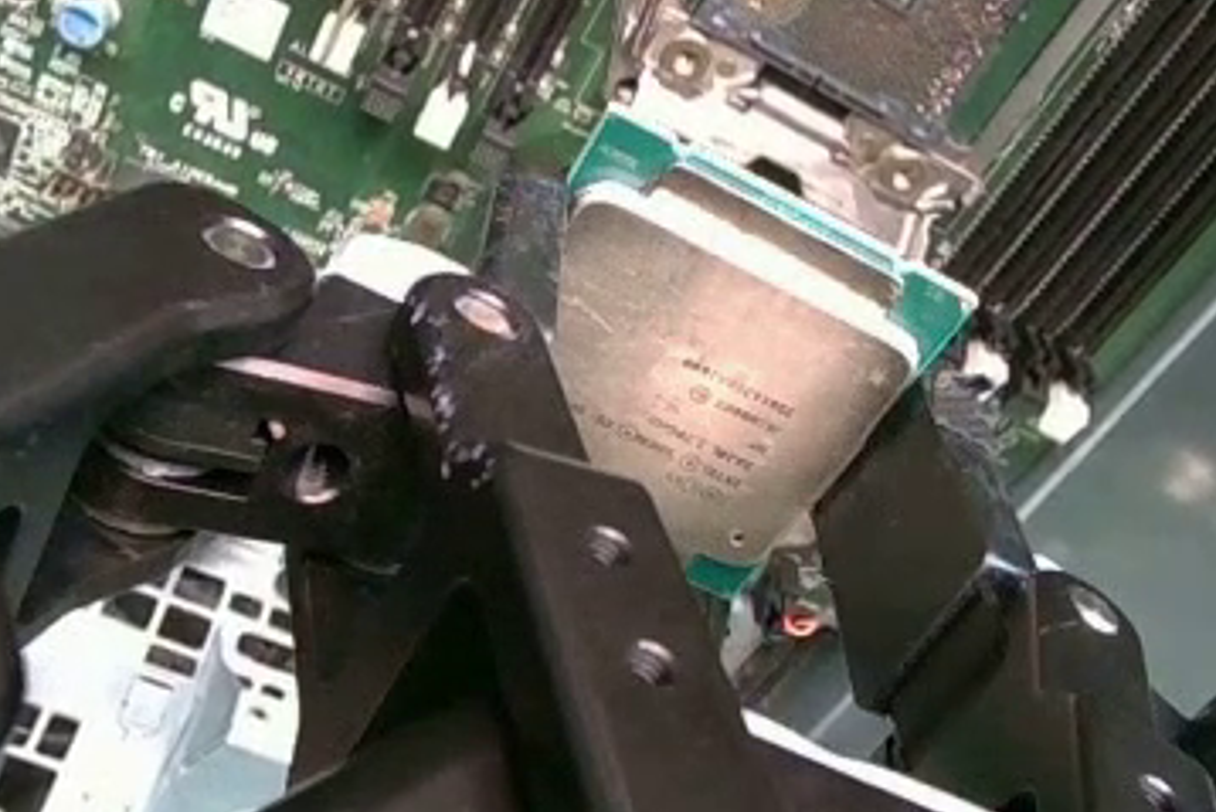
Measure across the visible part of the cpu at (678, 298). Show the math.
Actual span: about 4.2 cm
Opposite edges: (572, 205), (853, 452)
Span in the image = sqrt((853 - 572)^2 + (452 - 205)^2) = 374 px
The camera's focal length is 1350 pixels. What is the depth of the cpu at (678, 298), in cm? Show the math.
Distance from the camera = focal length * actual span / span in the image = 1350 * 4.2 / 374 = 15.2 cm
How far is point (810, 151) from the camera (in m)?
0.245
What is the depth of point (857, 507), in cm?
14.7
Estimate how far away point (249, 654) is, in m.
0.312
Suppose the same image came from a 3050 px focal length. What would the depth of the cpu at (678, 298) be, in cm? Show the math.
Distance from the camera = focal length * actual span / span in the image = 3050 * 4.2 / 374 = 34.3 cm
